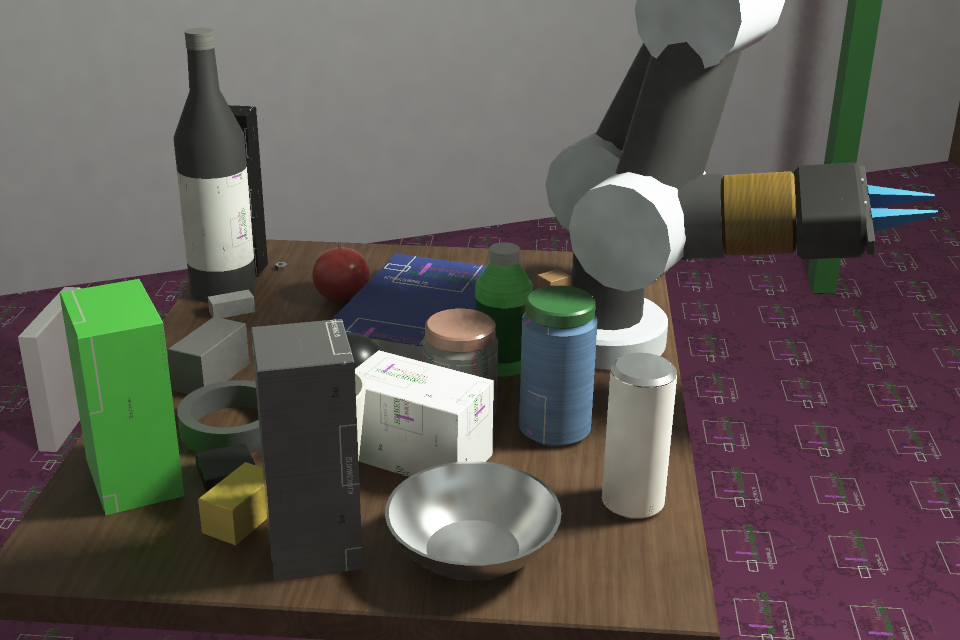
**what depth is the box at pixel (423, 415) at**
1.00 meters

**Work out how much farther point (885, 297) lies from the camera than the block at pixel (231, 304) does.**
2.22 meters

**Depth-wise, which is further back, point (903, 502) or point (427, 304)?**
Point (903, 502)

